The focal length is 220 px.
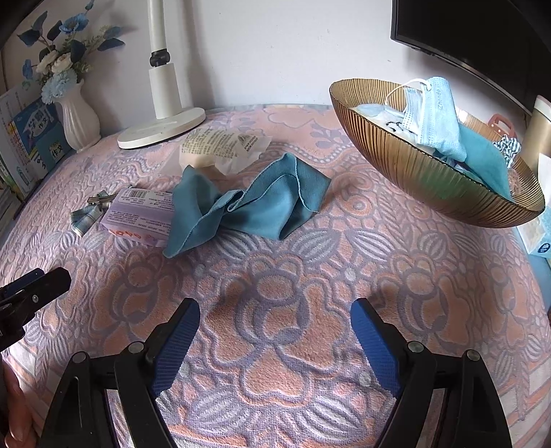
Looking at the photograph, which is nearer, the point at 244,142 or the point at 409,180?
the point at 409,180

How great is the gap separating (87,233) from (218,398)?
0.21 metres

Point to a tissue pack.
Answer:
[542,234]

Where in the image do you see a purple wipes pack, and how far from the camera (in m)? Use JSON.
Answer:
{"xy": [137, 216], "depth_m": 0.150}

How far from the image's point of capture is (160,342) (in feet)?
0.22

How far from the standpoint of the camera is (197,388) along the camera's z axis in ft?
0.29

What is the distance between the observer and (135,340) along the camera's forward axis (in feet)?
0.35

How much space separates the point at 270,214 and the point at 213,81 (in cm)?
36.2

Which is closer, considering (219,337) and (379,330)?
(379,330)

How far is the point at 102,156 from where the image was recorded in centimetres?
28.4

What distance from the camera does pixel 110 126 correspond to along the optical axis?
40.4cm

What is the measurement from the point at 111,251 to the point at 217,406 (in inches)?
5.97

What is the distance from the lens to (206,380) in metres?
0.09

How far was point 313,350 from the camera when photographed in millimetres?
105

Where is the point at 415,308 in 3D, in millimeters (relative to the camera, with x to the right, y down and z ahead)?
(90, 52, 115)

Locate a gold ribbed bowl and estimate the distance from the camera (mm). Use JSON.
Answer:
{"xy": [427, 176], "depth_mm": 118}

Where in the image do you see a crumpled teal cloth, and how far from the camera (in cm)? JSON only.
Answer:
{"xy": [249, 202], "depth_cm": 14.3}

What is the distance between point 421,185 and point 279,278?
117mm

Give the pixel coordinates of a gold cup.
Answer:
(539, 129)

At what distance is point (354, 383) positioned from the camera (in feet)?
0.29

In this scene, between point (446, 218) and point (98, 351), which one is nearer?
point (98, 351)

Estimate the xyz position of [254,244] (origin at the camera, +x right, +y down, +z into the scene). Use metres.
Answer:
(-0.014, 0.014, 0.155)
